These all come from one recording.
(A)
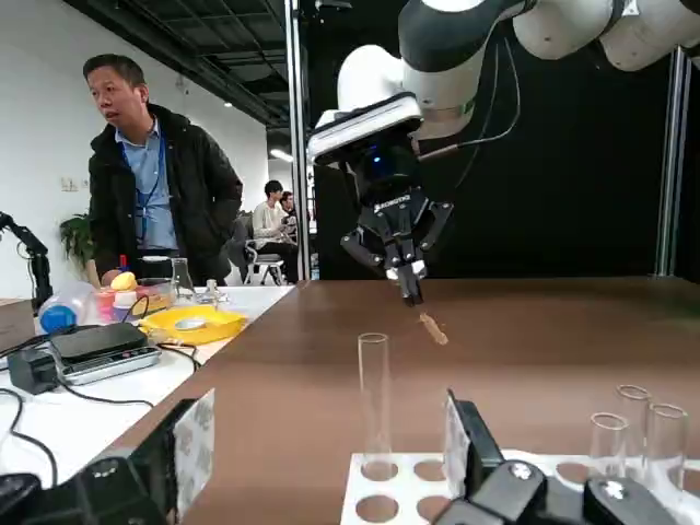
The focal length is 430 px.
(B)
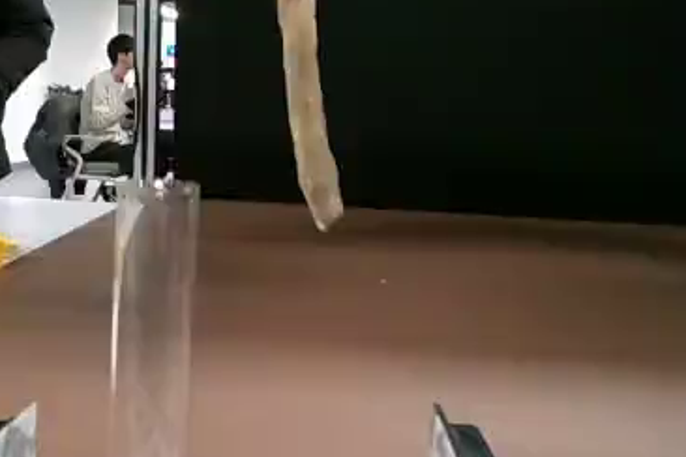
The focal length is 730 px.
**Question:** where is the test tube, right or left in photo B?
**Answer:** left

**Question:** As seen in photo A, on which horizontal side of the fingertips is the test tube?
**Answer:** right

